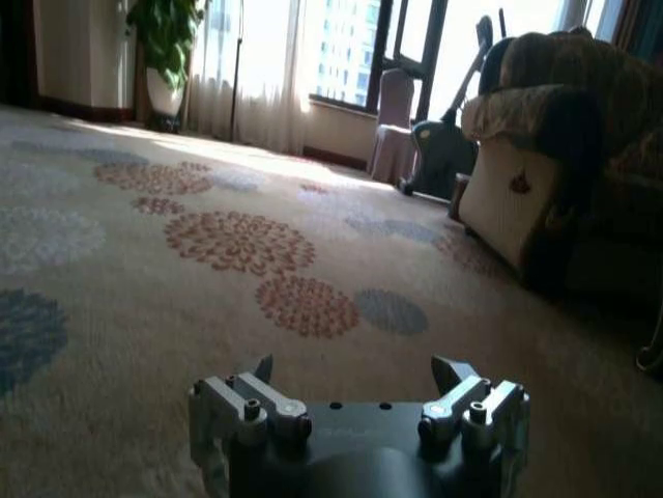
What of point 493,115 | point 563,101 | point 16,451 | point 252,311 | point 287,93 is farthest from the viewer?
point 287,93

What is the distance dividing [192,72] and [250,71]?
65.3 centimetres

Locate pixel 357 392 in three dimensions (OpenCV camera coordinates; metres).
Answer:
(0.049, 0.226, 0.706)

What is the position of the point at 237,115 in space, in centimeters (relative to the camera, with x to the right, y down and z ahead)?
(-109.3, -113.7, 376.4)

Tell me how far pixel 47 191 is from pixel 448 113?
2.774 metres

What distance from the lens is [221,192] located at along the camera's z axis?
180.0 centimetres

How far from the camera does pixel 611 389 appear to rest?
3.059ft

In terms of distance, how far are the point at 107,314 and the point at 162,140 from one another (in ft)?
7.763

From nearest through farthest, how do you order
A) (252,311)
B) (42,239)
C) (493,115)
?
(252,311)
(42,239)
(493,115)

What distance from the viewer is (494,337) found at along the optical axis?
41.14 inches

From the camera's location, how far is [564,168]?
1.395m

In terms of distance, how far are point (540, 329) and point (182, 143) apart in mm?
2797

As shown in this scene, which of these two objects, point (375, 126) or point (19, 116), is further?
point (375, 126)

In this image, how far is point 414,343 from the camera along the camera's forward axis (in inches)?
35.89

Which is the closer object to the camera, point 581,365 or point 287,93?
point 581,365

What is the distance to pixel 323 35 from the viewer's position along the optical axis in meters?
3.802

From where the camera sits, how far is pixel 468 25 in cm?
373.9

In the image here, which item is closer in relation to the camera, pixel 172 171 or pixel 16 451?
pixel 16 451

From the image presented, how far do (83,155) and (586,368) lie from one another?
243.9cm

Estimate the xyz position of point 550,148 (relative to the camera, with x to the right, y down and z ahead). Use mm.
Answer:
(900, -316, 1383)

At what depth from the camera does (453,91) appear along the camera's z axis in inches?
151.09

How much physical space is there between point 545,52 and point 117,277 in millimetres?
2183

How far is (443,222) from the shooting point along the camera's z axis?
7.691ft
